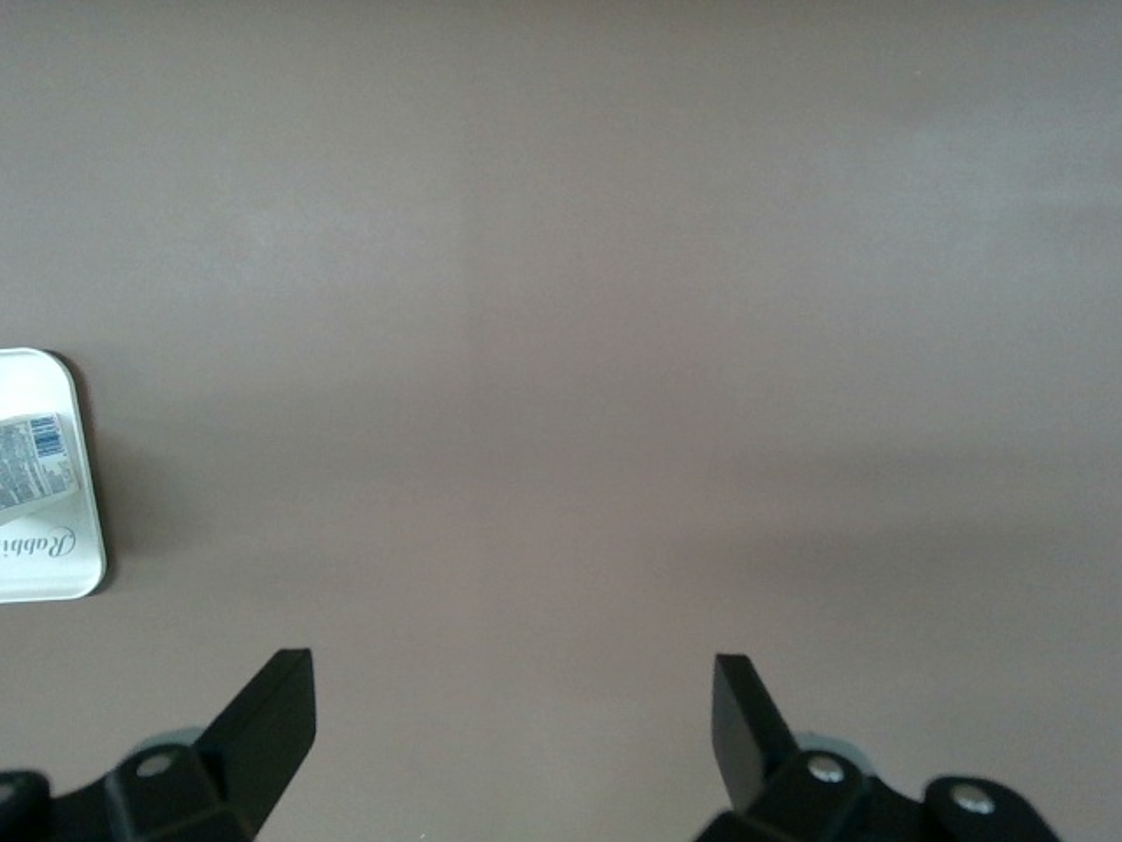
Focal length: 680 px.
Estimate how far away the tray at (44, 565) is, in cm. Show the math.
True span ~ 21.3 cm
Edge pixels: (54, 356), (54, 600)
Span in pixels = 600 - 356 = 244 px
Distance = focal length * true span / span in pixels = 680 * 21.3 / 244 = 59.4 cm
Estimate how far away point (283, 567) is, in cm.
59.3
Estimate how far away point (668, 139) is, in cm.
52.9
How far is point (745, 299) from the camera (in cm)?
54.7
